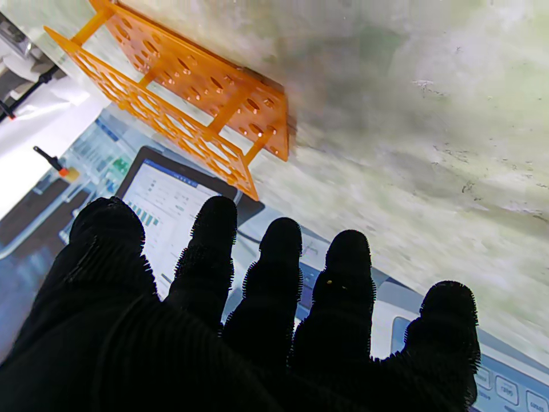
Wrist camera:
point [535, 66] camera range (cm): 10.9
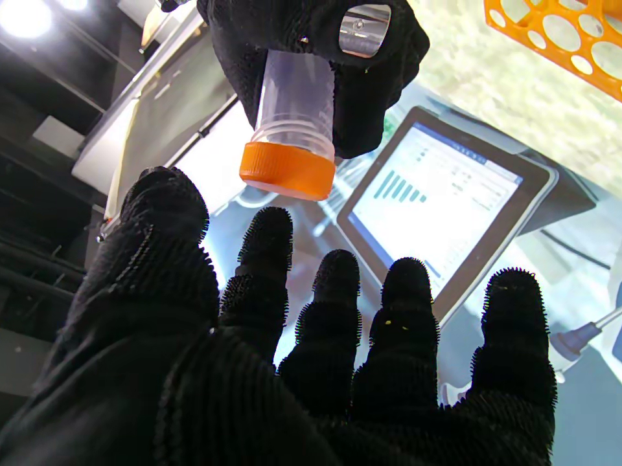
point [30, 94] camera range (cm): 349.4
